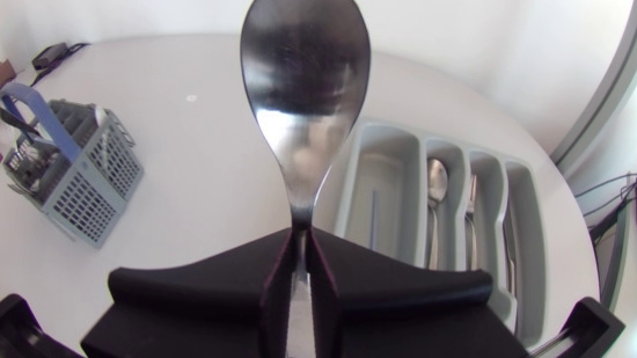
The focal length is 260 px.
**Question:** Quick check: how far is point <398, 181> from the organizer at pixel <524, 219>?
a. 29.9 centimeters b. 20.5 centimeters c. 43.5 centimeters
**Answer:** b. 20.5 centimeters

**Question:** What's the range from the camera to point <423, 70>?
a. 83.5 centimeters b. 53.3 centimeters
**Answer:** b. 53.3 centimeters

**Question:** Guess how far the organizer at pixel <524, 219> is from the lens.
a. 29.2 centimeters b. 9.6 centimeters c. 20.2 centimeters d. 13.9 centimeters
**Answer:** a. 29.2 centimeters

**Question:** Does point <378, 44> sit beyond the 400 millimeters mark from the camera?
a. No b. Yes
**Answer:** b. Yes

